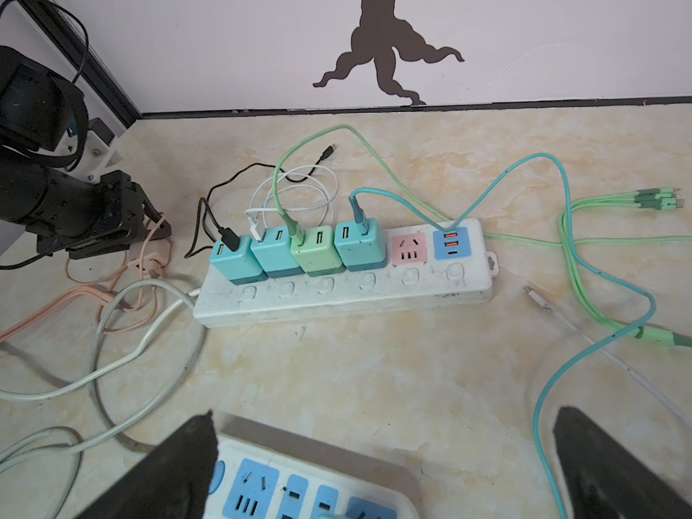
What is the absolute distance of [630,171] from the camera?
0.347 meters

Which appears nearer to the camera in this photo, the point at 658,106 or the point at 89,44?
the point at 658,106

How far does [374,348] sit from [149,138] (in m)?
0.613

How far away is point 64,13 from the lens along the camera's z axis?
656mm

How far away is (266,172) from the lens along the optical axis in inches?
21.13

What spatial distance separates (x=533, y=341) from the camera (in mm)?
292

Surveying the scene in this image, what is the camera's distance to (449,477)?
26.4 centimetres

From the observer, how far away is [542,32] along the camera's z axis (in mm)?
417

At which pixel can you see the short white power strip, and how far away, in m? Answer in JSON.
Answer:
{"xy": [320, 501], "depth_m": 0.258}

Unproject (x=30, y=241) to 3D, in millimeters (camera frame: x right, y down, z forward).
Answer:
(-492, -30, 610)

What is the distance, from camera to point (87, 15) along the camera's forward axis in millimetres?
646

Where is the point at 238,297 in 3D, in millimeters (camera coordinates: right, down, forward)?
(-108, 35, 379)

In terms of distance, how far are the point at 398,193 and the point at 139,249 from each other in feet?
1.195

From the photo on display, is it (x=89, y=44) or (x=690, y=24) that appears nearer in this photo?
(x=690, y=24)

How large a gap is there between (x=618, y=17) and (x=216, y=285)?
0.562 meters

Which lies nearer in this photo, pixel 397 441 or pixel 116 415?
pixel 397 441

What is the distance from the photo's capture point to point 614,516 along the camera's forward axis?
0.251ft

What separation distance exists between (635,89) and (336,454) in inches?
21.89
